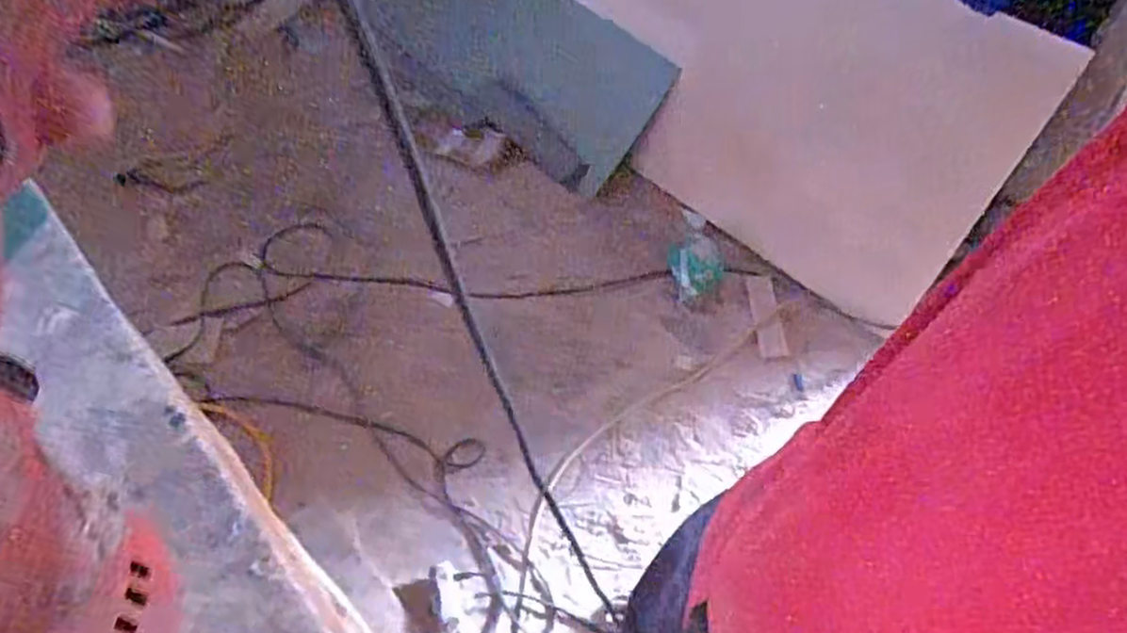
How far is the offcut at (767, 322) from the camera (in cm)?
160.5
